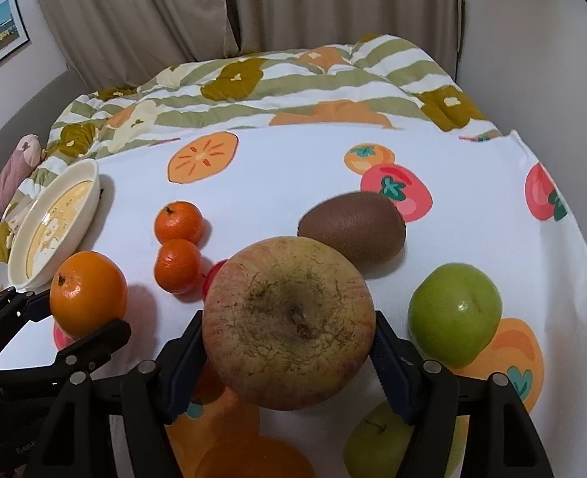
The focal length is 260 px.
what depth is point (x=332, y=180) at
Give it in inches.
8.2in

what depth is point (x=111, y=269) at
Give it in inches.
5.0in

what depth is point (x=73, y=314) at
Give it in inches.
4.0in

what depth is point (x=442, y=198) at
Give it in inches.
7.2in

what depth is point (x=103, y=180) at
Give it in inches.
10.8in

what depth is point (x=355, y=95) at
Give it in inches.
23.1in

